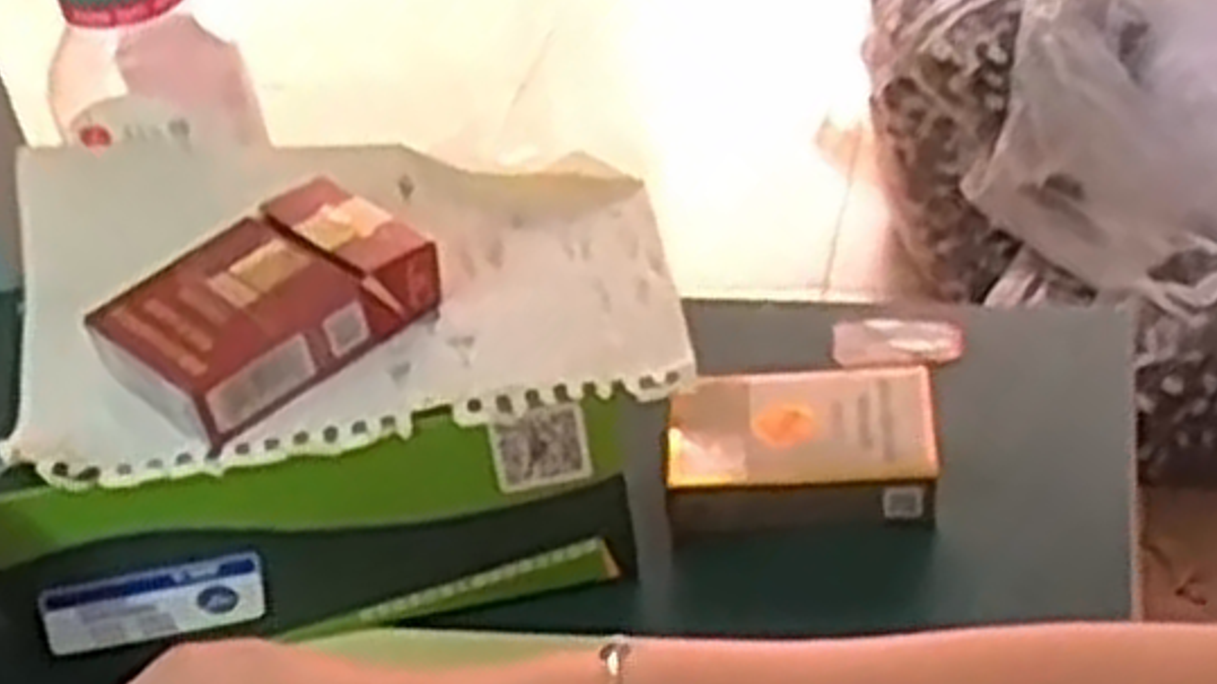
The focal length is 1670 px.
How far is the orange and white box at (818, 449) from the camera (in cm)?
56.2
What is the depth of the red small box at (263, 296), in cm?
50.5
